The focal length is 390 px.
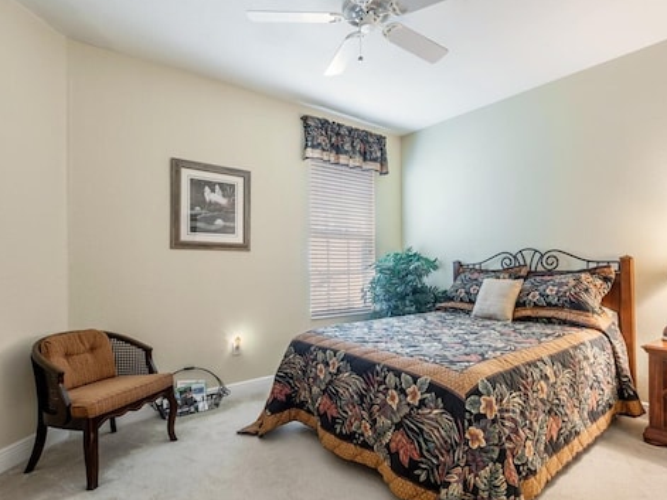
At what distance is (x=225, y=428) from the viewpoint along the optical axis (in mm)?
2917

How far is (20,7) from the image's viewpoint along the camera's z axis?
2608 millimetres

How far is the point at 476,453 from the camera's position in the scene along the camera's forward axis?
5.23ft

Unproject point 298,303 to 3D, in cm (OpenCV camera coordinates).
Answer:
(-36, 56, 411)

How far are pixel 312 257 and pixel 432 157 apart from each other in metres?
1.91

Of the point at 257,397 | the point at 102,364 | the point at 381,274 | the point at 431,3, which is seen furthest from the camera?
the point at 381,274

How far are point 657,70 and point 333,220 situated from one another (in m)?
3.13

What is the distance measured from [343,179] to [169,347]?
2510 millimetres

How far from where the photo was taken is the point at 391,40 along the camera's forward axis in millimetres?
2294

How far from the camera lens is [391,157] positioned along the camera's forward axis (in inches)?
197

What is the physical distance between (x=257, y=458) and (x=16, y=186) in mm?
2275

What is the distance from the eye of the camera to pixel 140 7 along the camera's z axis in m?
2.56

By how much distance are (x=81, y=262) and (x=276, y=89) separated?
7.30 feet

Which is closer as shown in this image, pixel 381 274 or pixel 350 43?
pixel 350 43

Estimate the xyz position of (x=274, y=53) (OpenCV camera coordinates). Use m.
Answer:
(-0.45, -1.54, 3.06)

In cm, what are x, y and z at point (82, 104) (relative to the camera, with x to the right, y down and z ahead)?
(-185, -108, 300)

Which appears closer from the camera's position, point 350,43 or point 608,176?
point 350,43

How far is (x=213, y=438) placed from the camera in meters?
2.76

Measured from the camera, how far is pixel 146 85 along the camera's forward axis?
10.7ft

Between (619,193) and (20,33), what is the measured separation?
14.7 feet

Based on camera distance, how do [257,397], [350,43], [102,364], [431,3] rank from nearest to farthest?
[431,3] < [350,43] < [102,364] < [257,397]

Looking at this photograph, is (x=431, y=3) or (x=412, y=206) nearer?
(x=431, y=3)

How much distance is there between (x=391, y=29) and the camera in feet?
7.17
